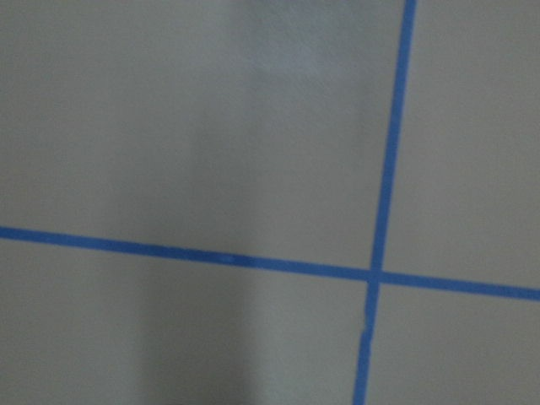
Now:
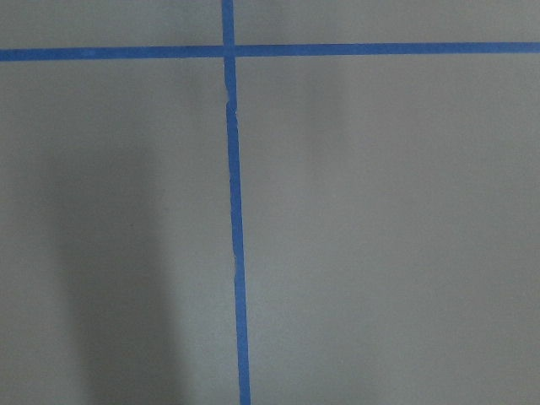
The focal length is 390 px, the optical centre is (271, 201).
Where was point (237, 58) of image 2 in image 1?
[382, 284]
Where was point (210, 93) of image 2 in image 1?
[347, 318]
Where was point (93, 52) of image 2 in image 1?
[232, 258]
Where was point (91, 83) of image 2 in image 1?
[224, 290]
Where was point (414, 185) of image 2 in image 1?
out of view
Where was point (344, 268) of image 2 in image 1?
out of view
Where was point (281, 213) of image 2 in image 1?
out of view
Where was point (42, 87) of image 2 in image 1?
[174, 287]
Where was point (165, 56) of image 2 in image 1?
[306, 272]
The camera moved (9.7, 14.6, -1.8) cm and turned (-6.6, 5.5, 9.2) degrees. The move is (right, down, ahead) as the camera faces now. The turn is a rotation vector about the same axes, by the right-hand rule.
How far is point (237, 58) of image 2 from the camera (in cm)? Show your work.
Same point in image 1: (382, 284)
Lens distortion: small
Corrected for the turn = (382, 284) rotated by (6.6, -5.5, -9.2) degrees = (349, 222)
Disparity in y = 222 - 58 = 164 px
Pixels from centre = 222 - 201 = 21 px
Depth = (focal length × move down - pixels from centre × move ahead) / disparity = (390 × 14.6 - 21 × (-1.8)) / 164 = (5694 - (-37.8)) / 164 = 5731.8 / 164 = 35.0 cm
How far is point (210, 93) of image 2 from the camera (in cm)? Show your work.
Same point in image 1: (347, 318)
Lens distortion: small
Corrected for the turn = (347, 318) rotated by (6.6, -5.5, -9.2) degrees = (321, 259)
Disparity in y = 259 - 93 = 166 px
Pixels from centre = 259 - 201 = 58 px
Depth = (focal length × move down - pixels from centre × move ahead) / disparity = (390 × 14.6 - 58 × (-1.8)) / 166 = (5694 - (-104.4)) / 166 = 5798.4 / 166 = 34.9 cm
